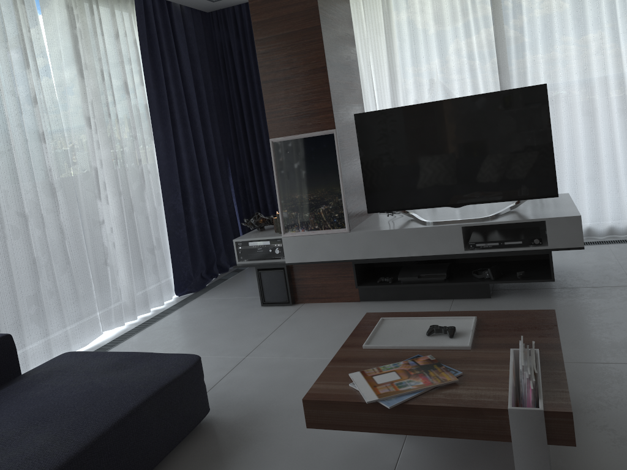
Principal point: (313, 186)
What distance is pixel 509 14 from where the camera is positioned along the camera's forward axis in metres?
4.55

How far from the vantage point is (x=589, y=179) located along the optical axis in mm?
4489

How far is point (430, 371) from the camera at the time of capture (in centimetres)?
180

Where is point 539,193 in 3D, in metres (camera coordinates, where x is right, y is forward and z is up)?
(1.41, 3.38, -0.04)

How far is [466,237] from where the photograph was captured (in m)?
3.55

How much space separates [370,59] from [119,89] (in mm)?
2229

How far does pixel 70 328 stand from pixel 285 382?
5.54 feet

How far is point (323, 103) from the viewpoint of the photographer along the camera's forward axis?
12.0ft

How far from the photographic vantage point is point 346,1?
13.7ft

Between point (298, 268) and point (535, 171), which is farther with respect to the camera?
point (298, 268)

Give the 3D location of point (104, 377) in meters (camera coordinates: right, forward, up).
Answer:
(-0.87, 2.26, -0.79)

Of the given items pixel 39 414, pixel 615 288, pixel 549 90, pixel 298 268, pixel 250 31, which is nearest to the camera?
pixel 39 414

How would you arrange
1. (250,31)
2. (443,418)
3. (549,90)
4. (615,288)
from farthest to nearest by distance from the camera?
(250,31)
(549,90)
(615,288)
(443,418)

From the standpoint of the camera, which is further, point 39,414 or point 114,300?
point 114,300

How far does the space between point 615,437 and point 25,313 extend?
10.2 feet

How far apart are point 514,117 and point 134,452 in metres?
2.75

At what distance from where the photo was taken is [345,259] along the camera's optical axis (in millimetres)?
3684

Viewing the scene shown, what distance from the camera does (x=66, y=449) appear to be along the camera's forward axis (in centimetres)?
173

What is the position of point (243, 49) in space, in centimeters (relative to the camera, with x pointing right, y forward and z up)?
(-69, 531, 134)

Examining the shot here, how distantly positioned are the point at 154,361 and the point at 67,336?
1368mm

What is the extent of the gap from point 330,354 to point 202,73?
3.35m

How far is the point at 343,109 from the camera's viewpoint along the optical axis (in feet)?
12.6

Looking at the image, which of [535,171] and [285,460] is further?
[535,171]
